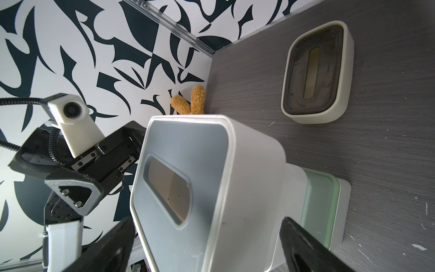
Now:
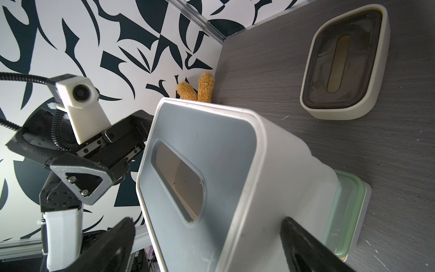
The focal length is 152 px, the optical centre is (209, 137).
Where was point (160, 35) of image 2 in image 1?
[152, 53]
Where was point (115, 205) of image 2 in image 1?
[114, 219]
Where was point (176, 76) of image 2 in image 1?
[169, 90]
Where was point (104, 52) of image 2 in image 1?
[100, 73]
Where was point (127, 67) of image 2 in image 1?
[122, 85]
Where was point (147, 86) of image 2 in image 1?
[142, 102]
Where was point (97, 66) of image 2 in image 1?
[93, 86]
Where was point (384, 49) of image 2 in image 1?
[348, 59]
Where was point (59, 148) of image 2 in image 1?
[57, 163]
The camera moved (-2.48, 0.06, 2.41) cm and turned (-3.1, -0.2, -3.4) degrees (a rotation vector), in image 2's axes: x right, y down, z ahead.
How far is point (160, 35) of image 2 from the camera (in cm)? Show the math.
In image 1: (152, 53)
Lens distortion: small, but non-square pixels can throw off triangulation
Depth by eye ≈ 66.2 cm
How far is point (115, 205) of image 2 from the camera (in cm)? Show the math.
In image 1: (114, 219)
Lens distortion: small, but non-square pixels can throw off triangulation
Depth by eye ≈ 67.8 cm
